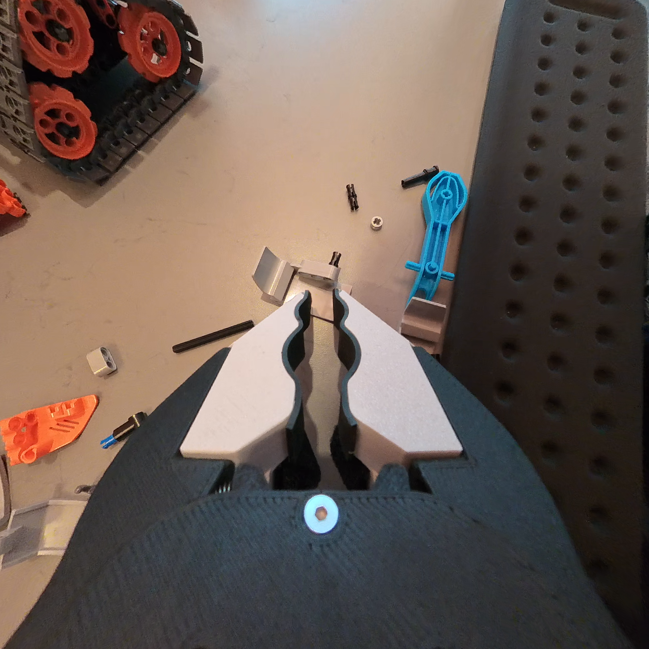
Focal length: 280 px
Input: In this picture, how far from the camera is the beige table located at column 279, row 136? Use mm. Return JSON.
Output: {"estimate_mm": 187}
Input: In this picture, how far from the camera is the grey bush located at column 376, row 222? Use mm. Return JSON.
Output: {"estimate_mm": 175}
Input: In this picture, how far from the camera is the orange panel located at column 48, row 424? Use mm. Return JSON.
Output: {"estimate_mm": 145}
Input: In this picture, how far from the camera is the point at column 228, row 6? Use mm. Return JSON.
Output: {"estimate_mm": 210}
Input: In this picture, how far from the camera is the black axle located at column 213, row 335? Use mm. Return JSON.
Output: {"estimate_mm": 154}
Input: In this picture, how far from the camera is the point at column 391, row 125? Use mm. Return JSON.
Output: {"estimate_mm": 189}
